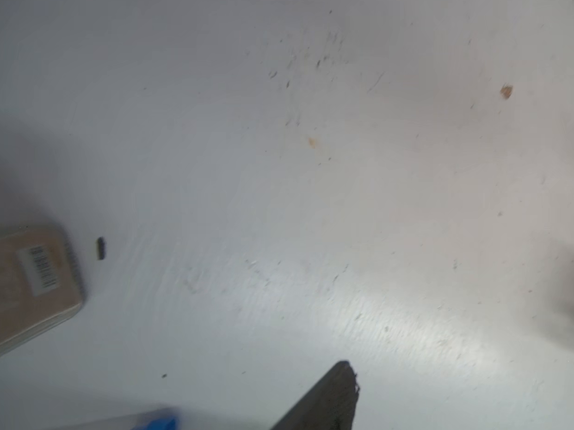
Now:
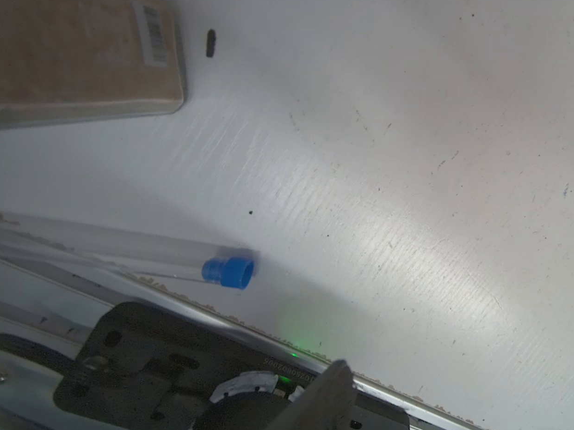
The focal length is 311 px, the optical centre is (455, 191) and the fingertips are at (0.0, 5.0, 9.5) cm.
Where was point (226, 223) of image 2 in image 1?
[141, 392]
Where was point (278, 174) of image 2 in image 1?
[184, 335]
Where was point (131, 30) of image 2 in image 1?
[17, 276]
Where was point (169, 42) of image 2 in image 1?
[60, 262]
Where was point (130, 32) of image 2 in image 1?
[16, 278]
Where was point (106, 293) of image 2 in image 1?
out of view
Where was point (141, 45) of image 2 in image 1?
[29, 282]
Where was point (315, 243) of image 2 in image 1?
[232, 382]
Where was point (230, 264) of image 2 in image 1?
[150, 429]
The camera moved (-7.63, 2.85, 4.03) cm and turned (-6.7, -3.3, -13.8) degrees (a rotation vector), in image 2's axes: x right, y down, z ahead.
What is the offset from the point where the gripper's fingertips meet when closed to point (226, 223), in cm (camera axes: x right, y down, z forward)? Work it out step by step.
Match in image 1: (141, 392)
Lens distortion: small
Without the rotation = (141, 392) rotated by (6.7, 3.3, 13.8) degrees = (159, 267)
Disparity in x = 159 − 226 = -67 px
Pixels from centre = 159 − 455 = -296 px
Depth = (focal length × move right − pixels from centre × move ahead) / disparity = (311 × (-7.63) − (-296) × 4.03) / (-67) = (-2372.93 − (-1192.88)) / (-67) = -1180.05 / (-67) = 17.6 cm
Right of the camera ≈ -13.1 cm
Down from the camera ≈ 1.7 cm
From the fingertips = (right, down, depth) − fingertips = (-13.1, 1.7, 17.6) − (0.0, 5.0, 9.5) = (-13.1, -3.3, 8.1) cm
Between the fingers? no
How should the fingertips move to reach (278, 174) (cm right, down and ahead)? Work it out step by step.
Match in image 1: (184, 335)
Lens distortion: small
Without the rotation = (184, 335) rotated by (6.7, 3.3, 13.8) degrees = (202, 228)
Disparity in x = 202 − 278 = -76 px
Pixels from centre = 202 − 455 = -253 px
Depth = (focal length × move right − pixels from centre × move ahead) / disparity = (311 × (-7.63) − (-253) × 4.03) / (-76) = (-2372.93 − (-1019.59)) / (-76) = -1353.34 / (-76) = 17.8 cm
Right of the camera = (x − centre x) × depth / focal length = (278 − 455) × 17.8 / 311 = -10.1 cm
Down from the camera = (y − centre y) × depth / focal length = (174 − 191) × 17.8 / 311 = -1.0 cm
From the fingertips = (right, down, depth) − fingertips = (-10.1, -1.0, 17.8) − (0.0, 5.0, 9.5) = (-10.1, -6.0, 8.3) cm
Between the fingers? no
